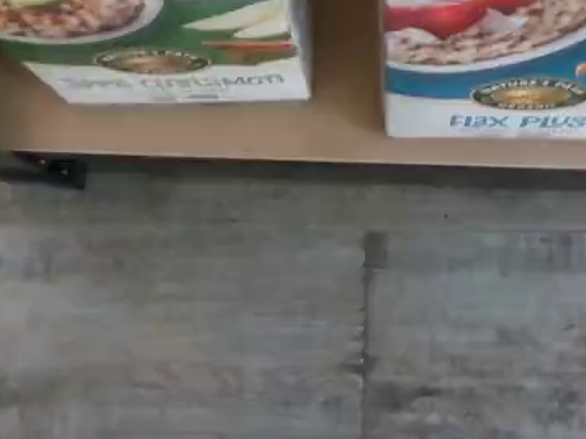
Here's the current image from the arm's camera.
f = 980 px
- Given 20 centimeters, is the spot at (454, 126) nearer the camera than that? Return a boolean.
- false
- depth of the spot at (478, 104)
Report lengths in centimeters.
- 42.2 centimeters
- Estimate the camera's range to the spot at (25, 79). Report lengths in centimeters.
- 52.5 centimeters
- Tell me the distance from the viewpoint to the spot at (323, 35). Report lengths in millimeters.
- 507 millimeters
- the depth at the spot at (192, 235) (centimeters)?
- 58.7 centimeters
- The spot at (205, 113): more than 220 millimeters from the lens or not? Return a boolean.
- true
